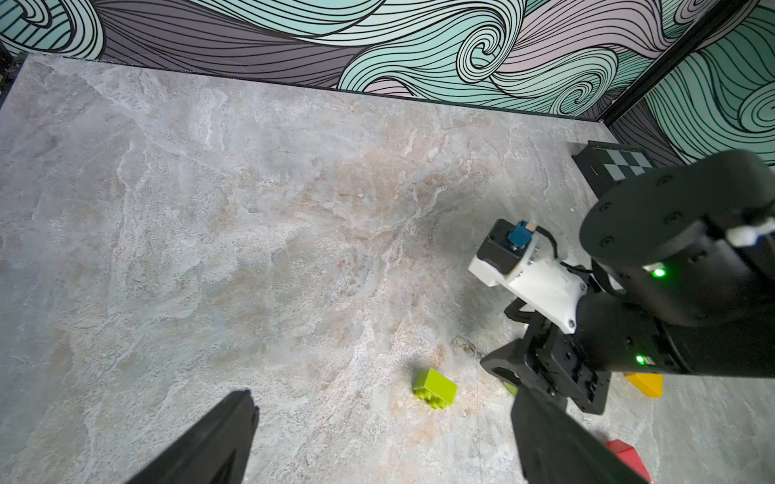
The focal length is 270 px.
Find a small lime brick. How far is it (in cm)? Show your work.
Pixel: (434, 389)
Endpoints: (426, 401), (443, 376)
Apparent size = √((443 - 426)² + (401 - 376)²) = 30 px
Physical size ≈ 2.8 cm
Depth = focal length · physical size / apparent size = 270 · 2.8 / 30 = 25.2 cm
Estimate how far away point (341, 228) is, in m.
0.351
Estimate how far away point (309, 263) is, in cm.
31.8
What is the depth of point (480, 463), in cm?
27.3
